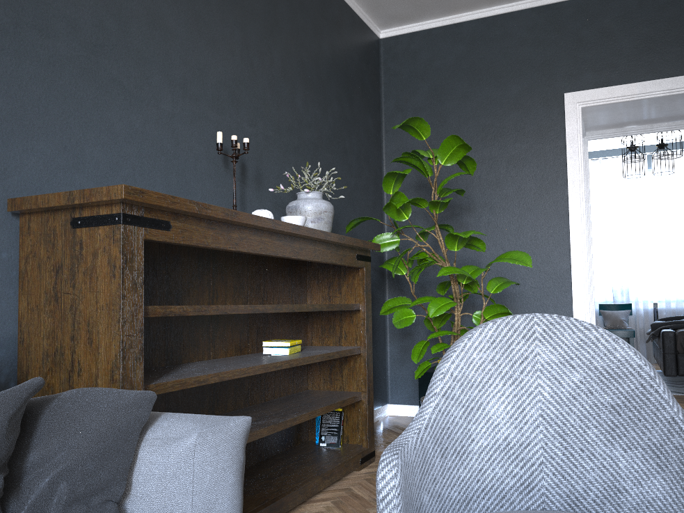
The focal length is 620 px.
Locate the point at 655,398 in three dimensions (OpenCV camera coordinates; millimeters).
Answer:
(606, 275, 1186)

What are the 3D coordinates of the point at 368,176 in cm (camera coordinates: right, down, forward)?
(20, -59, 456)

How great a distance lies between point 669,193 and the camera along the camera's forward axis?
26.4ft

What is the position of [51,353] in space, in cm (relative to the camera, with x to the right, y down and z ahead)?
(-84, 28, 178)

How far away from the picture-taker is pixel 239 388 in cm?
283

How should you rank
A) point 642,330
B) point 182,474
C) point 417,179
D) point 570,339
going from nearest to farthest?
point 182,474 < point 570,339 < point 417,179 < point 642,330

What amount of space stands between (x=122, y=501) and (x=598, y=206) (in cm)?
829

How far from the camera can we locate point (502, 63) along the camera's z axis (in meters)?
4.52

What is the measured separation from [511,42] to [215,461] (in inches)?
160

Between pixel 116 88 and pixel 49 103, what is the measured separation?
12.8 inches

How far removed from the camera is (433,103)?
4714mm

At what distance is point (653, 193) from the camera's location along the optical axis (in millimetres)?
8158

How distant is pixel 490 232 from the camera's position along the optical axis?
4.47 m

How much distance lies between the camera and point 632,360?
1236mm

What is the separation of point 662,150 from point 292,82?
5163 mm

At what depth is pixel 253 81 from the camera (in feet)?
10.4

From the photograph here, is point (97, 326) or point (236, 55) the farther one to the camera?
point (236, 55)

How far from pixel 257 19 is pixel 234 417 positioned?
8.04 feet

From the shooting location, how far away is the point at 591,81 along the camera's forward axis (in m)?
4.25

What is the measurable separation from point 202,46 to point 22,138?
3.60ft

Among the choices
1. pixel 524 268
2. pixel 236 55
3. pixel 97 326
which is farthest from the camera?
pixel 524 268

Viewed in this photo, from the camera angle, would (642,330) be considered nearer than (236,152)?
No

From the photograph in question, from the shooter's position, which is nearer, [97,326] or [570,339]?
[570,339]
